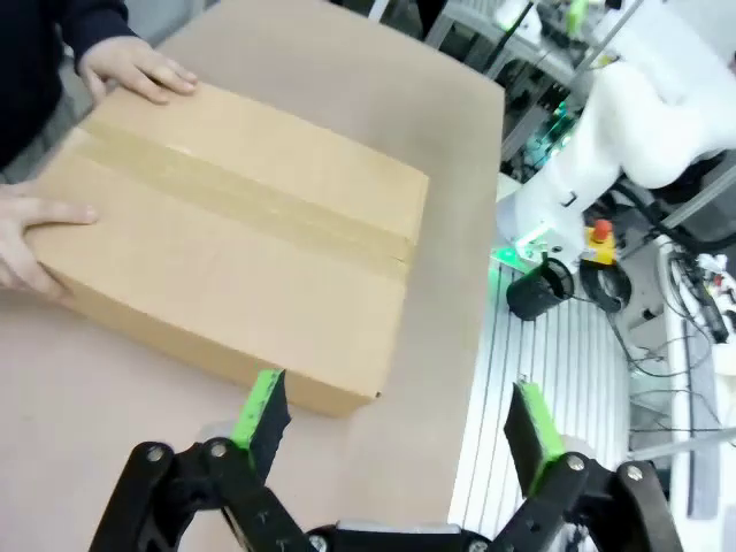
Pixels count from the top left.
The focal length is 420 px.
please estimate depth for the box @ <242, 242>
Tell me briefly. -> About 13.0 inches from the camera.
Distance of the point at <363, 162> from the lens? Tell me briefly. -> 16.3 inches from the camera.
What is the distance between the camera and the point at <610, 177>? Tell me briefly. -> Roughly 24.4 inches from the viewpoint.
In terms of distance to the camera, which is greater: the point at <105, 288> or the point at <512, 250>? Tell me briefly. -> That would be the point at <512, 250>.
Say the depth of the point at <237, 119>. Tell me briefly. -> Maybe 15.1 inches.
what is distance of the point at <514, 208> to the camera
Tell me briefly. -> Roughly 29.9 inches.
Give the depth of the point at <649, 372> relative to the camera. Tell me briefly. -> Estimated at 30.3 inches.
